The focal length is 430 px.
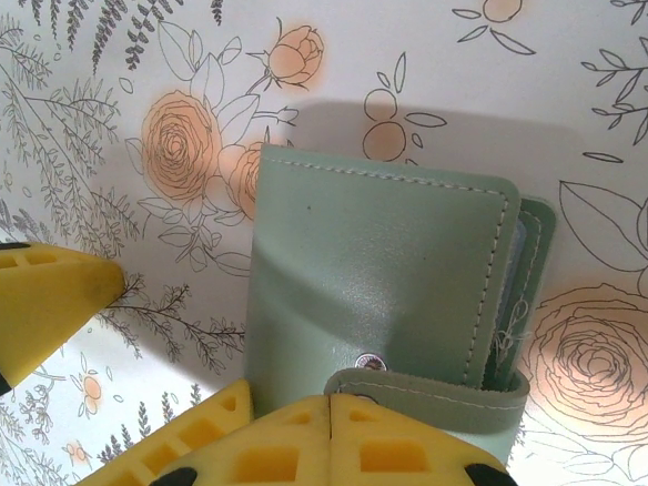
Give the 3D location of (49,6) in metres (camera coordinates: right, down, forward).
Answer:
(-0.117, -0.101, 0.184)

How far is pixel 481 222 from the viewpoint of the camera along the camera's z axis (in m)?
0.089

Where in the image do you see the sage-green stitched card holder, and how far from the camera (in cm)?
(376, 263), 10.0 cm

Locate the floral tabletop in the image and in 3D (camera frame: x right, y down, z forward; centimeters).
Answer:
(586, 84), at (5.8, -3.5, 9.6)

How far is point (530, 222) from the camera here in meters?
0.101

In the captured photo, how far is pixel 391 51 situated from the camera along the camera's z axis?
0.116m

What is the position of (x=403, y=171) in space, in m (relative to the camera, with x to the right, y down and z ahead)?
(0.017, -0.016, 0.096)

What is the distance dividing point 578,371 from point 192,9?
0.159m

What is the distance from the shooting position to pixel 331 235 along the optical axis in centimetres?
10.5

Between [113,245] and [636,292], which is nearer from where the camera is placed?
[636,292]

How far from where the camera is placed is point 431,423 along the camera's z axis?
9.1 centimetres

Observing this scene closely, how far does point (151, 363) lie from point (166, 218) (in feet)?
0.210

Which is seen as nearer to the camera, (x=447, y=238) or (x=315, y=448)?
(x=315, y=448)

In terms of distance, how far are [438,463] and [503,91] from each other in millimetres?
85

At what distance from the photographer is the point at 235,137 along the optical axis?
14.5 cm

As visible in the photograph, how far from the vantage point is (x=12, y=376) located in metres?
0.168

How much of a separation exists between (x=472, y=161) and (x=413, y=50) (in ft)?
0.108

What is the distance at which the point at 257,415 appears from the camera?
13.3 centimetres
